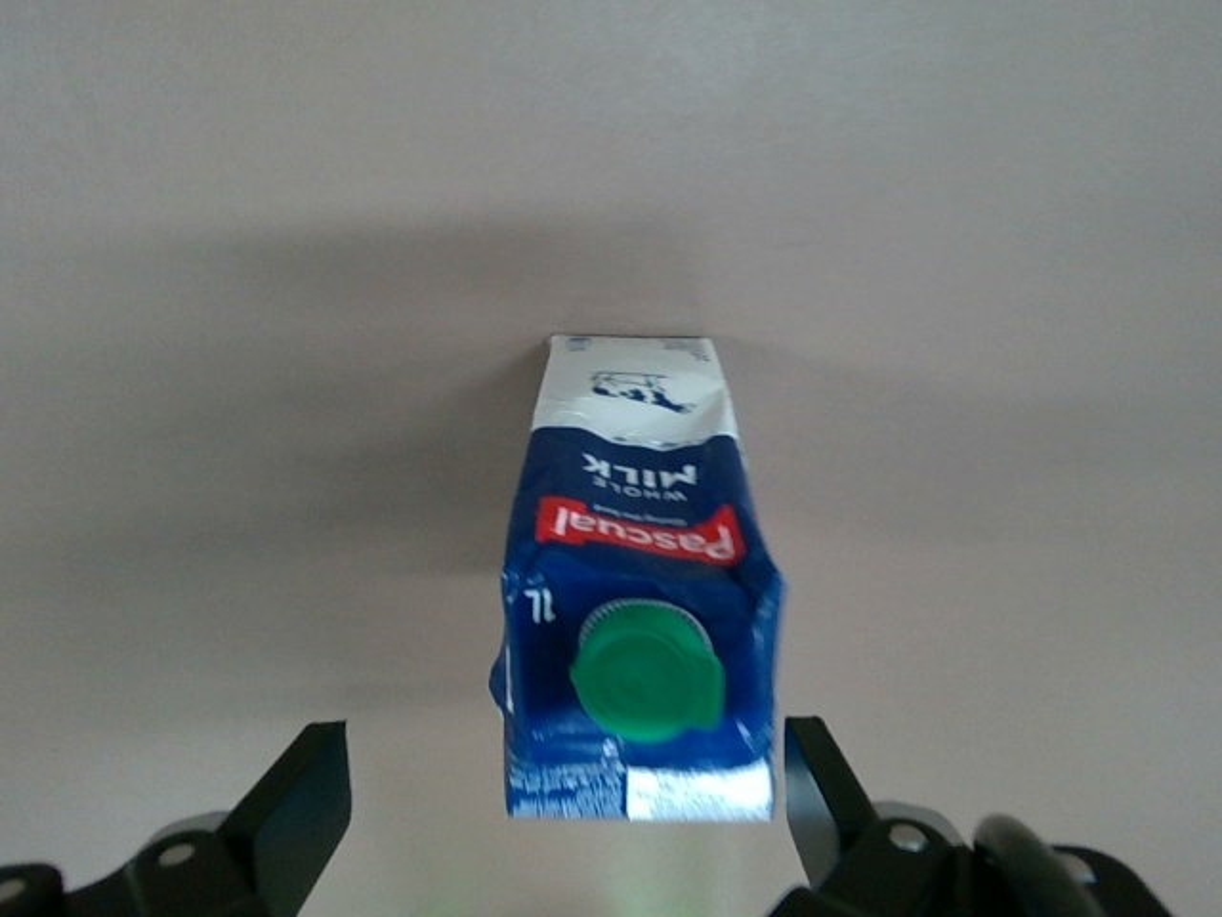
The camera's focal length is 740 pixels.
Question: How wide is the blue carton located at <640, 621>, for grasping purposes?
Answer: 70 millimetres

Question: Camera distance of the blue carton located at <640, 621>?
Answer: 173 millimetres

